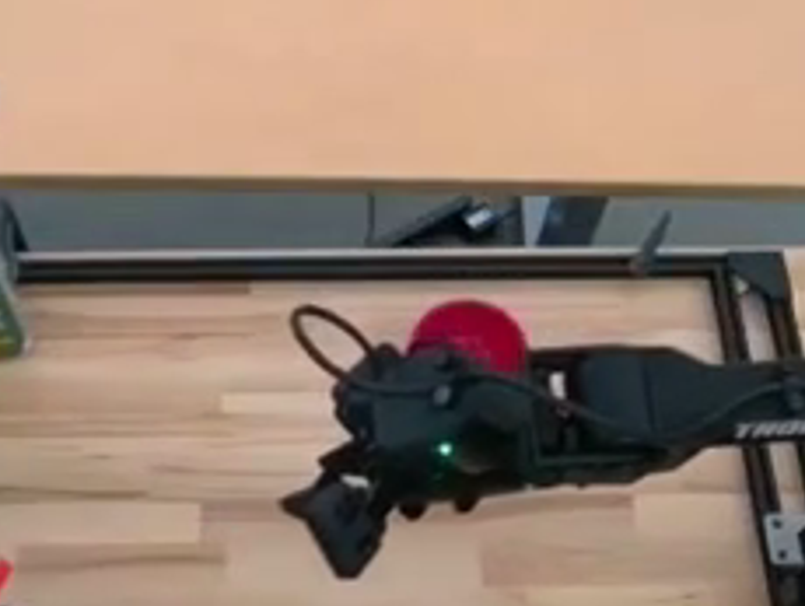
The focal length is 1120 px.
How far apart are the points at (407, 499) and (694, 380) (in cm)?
19.9
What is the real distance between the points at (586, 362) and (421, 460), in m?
0.125
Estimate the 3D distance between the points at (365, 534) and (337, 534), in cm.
2.3
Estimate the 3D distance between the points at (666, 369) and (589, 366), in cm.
4.4
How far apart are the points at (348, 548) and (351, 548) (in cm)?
0.2
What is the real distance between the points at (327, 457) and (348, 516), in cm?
14.2
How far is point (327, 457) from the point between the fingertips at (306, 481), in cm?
2.8
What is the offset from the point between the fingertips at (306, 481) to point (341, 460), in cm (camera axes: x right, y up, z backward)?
2.6, 1.5, -0.9
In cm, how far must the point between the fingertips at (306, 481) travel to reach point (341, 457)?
3.2
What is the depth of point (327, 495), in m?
0.700
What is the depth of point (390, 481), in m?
0.737
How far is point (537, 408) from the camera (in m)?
0.647
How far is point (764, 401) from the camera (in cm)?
63.7
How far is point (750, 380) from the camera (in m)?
0.643
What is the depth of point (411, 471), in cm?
72.3
